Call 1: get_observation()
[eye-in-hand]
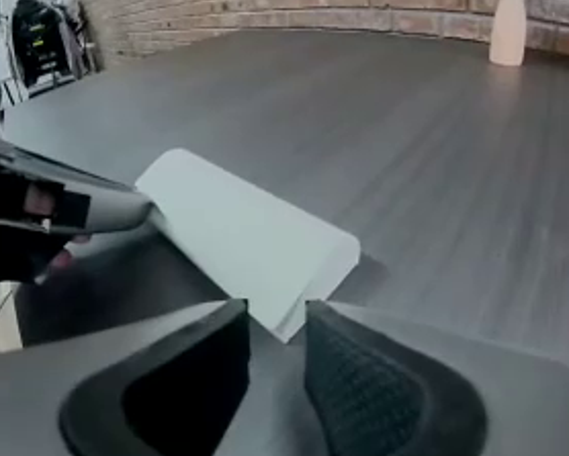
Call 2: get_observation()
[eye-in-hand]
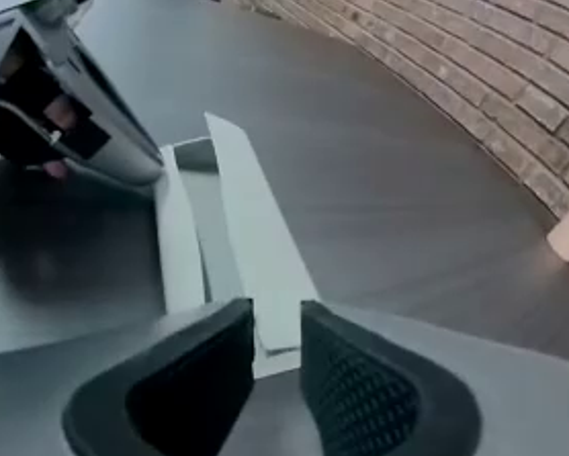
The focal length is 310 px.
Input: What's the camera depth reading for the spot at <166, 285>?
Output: 16cm
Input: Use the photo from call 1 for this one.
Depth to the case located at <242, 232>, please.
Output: 16cm
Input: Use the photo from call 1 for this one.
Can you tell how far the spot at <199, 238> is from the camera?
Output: 17cm
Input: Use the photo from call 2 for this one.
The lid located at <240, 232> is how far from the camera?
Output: 17cm
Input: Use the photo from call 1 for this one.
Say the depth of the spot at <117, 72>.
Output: 64cm
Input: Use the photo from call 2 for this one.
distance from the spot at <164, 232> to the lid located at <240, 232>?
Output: 4cm
